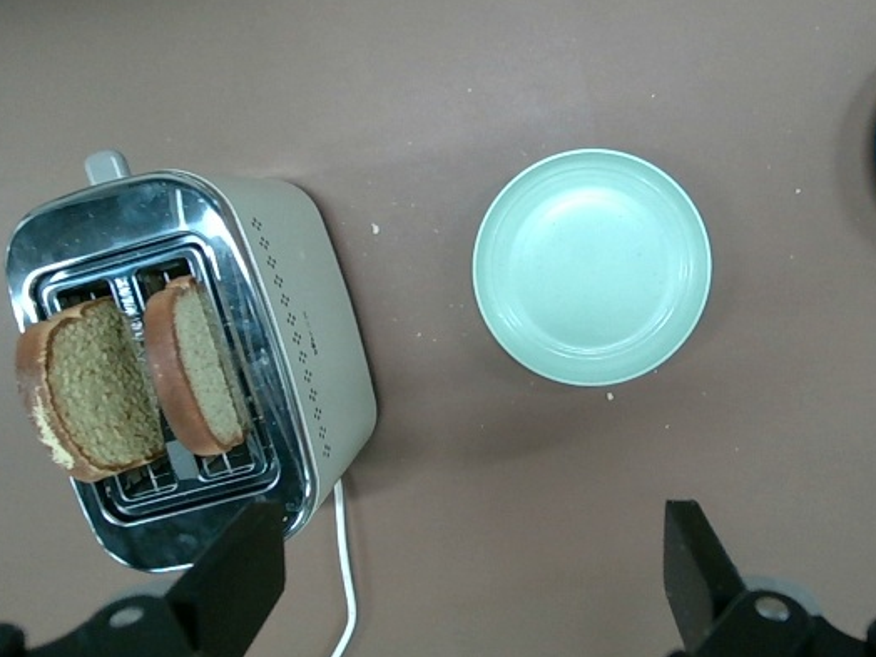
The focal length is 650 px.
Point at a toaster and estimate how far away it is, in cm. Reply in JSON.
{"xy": [122, 236], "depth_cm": 39.2}
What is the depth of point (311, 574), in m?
0.605
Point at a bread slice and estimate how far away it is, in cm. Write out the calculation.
Pixel: (82, 378)
Edges: (59, 312), (113, 474)
Apparent span = sqrt((113 - 59)^2 + (474 - 312)^2) = 171 px
Actual span ≈ 10.1 cm
Depth = focal length * actual span / apparent span = 650 * 10.1 / 171 = 38.4 cm
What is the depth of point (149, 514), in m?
0.413
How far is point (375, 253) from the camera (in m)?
0.573
